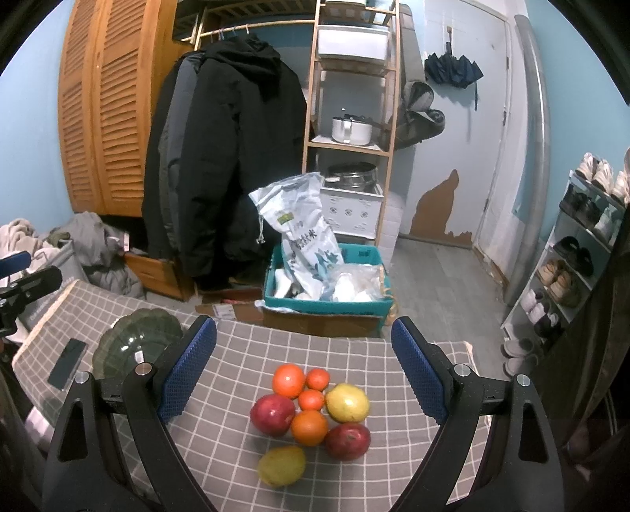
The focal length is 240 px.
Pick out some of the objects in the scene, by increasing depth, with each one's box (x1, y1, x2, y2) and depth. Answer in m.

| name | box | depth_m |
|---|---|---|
| red apple | [324, 423, 371, 461] | 0.275 |
| orange fruit | [291, 410, 328, 447] | 0.296 |
| red apple | [250, 394, 296, 437] | 0.303 |
| orange fruit | [298, 389, 325, 411] | 0.353 |
| orange fruit | [272, 363, 305, 399] | 0.365 |
| orange fruit | [306, 369, 330, 391] | 0.384 |
| green glass bowl | [92, 308, 183, 378] | 0.438 |
| black jacket | [178, 35, 306, 277] | 0.608 |
| white plastic rice bag | [249, 173, 343, 300] | 0.666 |
| white storage box | [321, 185, 384, 239] | 0.818 |
| teal plastic basket | [264, 243, 393, 321] | 0.836 |

